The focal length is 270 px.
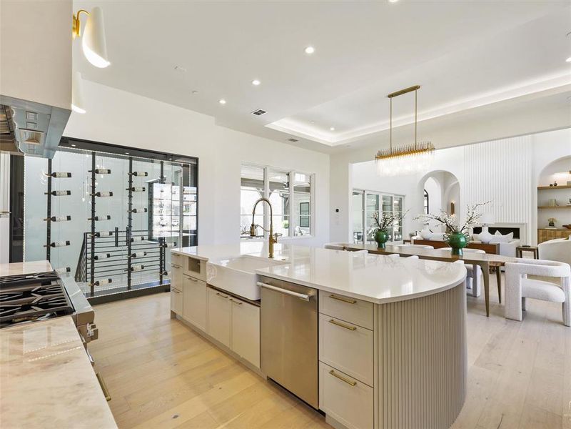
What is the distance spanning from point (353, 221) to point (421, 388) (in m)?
7.19

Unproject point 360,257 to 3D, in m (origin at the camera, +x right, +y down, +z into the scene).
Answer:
(0.70, 0.41, 2.55)

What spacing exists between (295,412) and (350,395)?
19.2 inches

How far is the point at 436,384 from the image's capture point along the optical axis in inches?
58.6

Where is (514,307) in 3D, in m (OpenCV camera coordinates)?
(2.77, 1.12, 3.28)

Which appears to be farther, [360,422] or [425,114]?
[425,114]

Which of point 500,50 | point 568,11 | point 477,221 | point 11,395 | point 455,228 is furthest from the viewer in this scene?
point 477,221

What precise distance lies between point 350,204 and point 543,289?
15.1ft

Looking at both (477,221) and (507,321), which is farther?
(477,221)

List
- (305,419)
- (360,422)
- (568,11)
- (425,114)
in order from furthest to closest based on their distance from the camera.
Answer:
(425,114) → (568,11) → (305,419) → (360,422)

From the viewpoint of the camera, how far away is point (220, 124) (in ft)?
17.8

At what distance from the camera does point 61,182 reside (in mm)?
3641

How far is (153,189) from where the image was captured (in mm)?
4531

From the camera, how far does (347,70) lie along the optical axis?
342 centimetres

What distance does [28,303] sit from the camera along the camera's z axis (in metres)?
1.12

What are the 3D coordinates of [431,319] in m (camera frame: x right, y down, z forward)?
(0.79, 0.57, 1.47)

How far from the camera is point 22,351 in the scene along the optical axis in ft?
2.48

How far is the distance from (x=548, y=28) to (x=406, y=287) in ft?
11.8

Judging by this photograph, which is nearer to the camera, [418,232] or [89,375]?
[89,375]

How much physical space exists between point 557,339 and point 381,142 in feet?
15.8

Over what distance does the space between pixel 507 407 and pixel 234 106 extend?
186 inches

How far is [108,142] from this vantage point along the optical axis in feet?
12.7

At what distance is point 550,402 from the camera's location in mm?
1835
